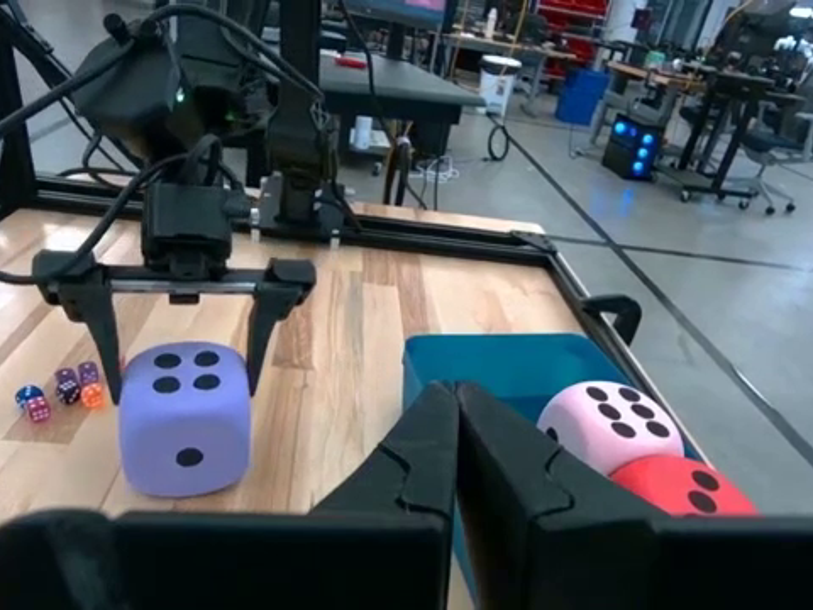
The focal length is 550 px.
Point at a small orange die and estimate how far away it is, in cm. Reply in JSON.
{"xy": [92, 399], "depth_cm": 43.5}
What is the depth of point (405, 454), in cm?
7.2
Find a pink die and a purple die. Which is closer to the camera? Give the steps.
Pink die: pixel (600, 417), depth ≈ 39.4 cm
Purple die: pixel (183, 414), depth ≈ 34.0 cm
Compare the depths: 34.0 < 39.4
Closer: purple die
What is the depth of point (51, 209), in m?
0.718
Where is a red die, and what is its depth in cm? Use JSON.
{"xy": [688, 490], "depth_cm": 34.4}
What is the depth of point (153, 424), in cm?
33.7
